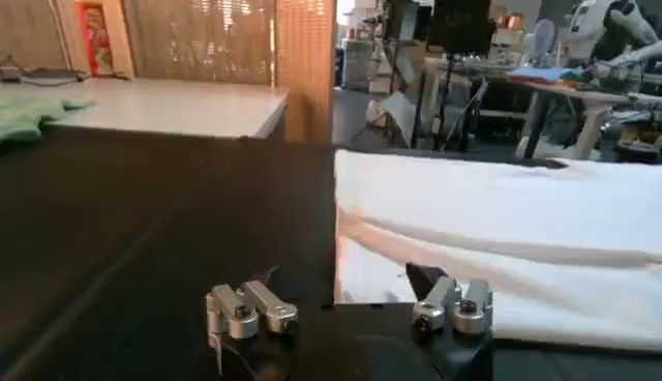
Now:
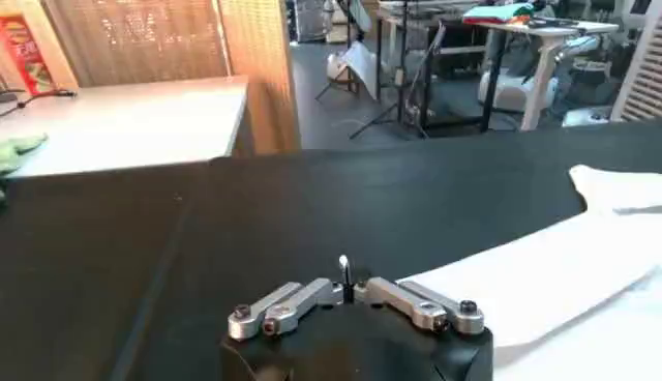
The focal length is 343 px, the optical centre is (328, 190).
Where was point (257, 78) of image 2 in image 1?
[298, 91]
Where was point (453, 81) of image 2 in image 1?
[490, 143]
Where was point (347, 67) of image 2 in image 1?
[385, 113]
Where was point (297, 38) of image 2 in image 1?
[341, 84]
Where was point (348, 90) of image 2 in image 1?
[383, 135]
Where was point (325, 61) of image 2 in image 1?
[365, 107]
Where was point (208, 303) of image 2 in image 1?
[207, 243]
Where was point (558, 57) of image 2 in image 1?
[603, 127]
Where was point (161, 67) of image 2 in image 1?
[212, 74]
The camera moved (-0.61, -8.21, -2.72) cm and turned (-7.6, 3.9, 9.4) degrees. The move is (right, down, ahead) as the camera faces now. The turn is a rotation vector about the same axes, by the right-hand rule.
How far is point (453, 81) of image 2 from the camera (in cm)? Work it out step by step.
In image 1: (490, 143)
Lens distortion: small
With the camera's turn undone = (490, 143) rotated by (7.6, -3.9, -9.4) degrees = (454, 73)
Parallax in y = 73 − 81 = -8 px, too small to triangulate
Depth by eye ≈ 364.5 cm
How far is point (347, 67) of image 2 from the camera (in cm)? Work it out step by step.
In image 1: (385, 113)
Lens distortion: small
With the camera's turn undone = (385, 113) rotated by (7.6, -3.9, -9.4) degrees = (346, 58)
Parallax in y = 58 − 67 = -9 px, too small to triangulate
Depth by eye ≈ 352.6 cm
